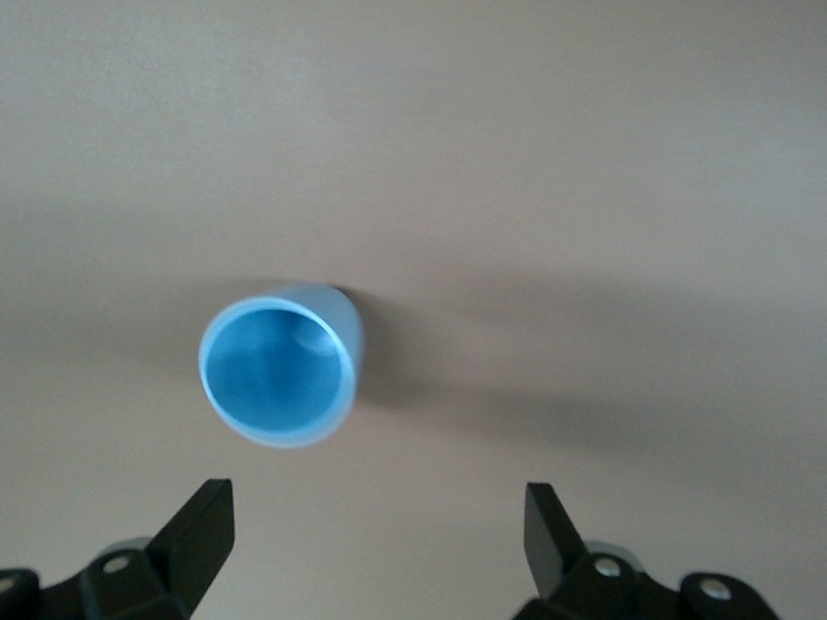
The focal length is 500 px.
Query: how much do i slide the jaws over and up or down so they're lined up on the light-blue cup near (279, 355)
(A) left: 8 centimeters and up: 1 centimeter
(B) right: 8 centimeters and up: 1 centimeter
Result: (A)
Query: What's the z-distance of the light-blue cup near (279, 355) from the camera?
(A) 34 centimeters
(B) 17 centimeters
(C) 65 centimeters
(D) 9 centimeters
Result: (A)
